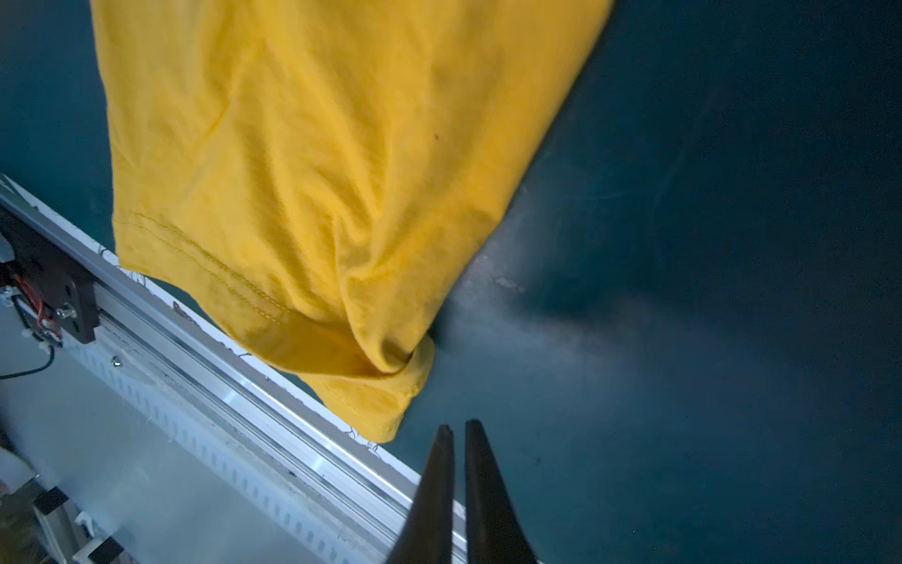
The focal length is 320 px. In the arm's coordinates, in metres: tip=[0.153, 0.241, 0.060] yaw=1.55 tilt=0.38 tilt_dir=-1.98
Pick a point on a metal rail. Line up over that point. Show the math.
Metal rail: at (220, 371)
Going straight down, the gripper lands at: (485, 355)
Offset right in the picture: about -0.187 m
Offset up in the picture: about -0.057 m
Picture right, in the arm's axes = (cos(yaw), sin(yaw)) = (cos(1.55), sin(1.55)) = (0.021, 1.000)
Picture up, in the arm's axes = (-sin(yaw), cos(yaw)) = (-1.000, 0.021)
Move = offset right * picture right + offset up * picture up = -0.187 * (0.021, 1.000) + (-0.057) * (-1.000, 0.021) = (0.053, -0.188) m
Target = tip + move = (0.153, 0.241) + (0.053, -0.188) = (0.206, 0.053) m
Length of the move = sqrt(0.053^2 + (-0.188)^2) = 0.195 m
Already lined up (within 0.02 m)? 0.195 >= 0.02, so no
